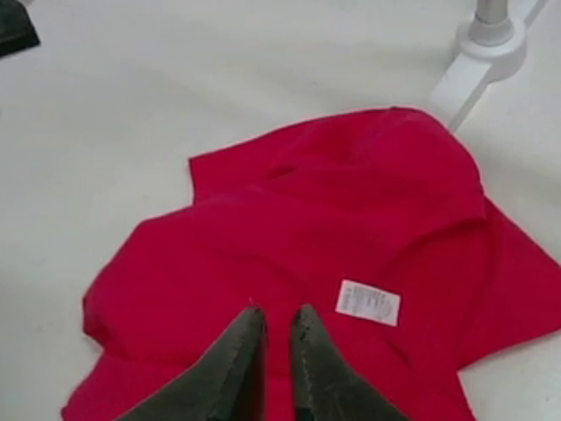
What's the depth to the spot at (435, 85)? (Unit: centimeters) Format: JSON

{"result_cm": 56.4}

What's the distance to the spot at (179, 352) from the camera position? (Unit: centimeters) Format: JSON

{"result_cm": 43.8}

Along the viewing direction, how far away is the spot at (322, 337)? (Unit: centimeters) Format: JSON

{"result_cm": 11.9}

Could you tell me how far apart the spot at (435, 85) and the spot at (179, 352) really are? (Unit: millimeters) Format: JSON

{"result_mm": 308}

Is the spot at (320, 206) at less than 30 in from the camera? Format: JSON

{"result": true}

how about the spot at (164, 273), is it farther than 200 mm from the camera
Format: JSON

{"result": true}

